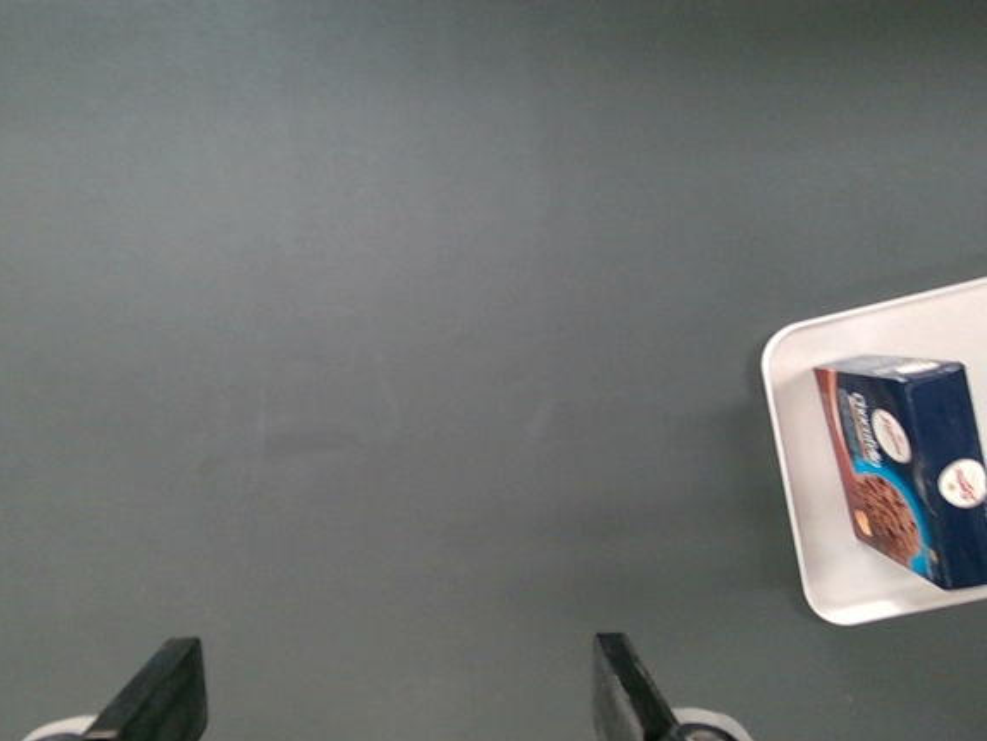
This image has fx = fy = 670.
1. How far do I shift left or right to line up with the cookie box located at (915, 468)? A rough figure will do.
right by 34 cm
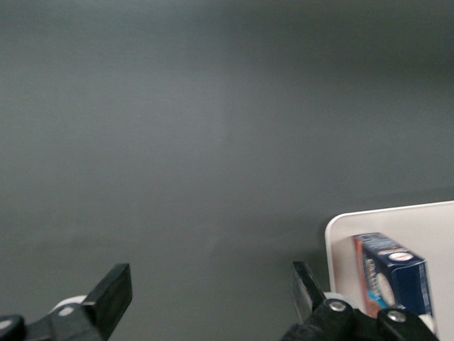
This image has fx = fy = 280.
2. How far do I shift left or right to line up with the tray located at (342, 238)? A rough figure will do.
right by 20 cm
